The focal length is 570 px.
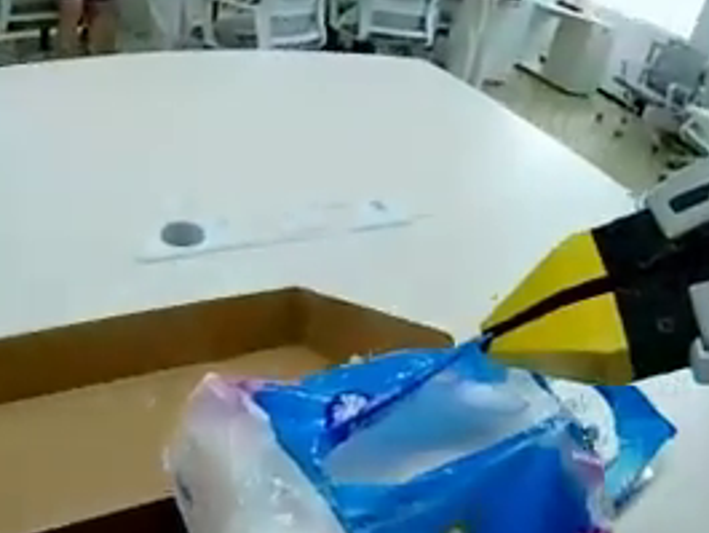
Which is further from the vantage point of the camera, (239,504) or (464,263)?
(464,263)

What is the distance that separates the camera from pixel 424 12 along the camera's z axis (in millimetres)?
3110

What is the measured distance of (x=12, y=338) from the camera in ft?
0.952

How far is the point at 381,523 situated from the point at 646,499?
1.059 feet

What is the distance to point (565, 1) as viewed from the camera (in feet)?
15.497

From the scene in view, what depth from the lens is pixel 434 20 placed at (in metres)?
3.183

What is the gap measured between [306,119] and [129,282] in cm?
41.9

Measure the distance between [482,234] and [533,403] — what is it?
447mm

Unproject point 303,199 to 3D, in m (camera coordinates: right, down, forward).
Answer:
(-0.053, -0.070, 0.583)

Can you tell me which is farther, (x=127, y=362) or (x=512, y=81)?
(x=512, y=81)

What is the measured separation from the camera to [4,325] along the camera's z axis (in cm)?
36.2

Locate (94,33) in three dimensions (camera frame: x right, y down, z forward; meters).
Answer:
(-1.275, -1.157, 2.405)

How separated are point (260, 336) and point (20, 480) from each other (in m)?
0.194

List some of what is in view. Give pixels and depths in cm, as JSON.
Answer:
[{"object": "open brown cardboard shoe box", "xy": [22, 483], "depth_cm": 21.5}]

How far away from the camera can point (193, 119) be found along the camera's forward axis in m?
0.704

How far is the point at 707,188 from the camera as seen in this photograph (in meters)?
0.157

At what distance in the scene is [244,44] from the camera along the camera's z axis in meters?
2.396

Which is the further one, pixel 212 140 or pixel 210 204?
pixel 212 140
